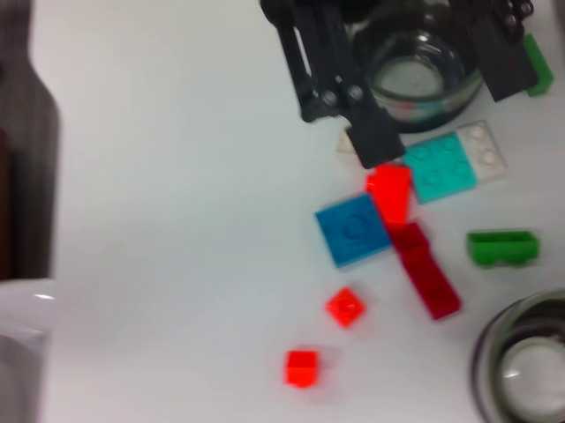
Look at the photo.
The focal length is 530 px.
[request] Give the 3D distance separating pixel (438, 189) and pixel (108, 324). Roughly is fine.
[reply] Approximately 7 inches.
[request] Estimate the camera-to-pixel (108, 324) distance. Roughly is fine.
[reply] Approximately 11 inches.
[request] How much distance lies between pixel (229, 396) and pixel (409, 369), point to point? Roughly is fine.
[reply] Approximately 4 inches.
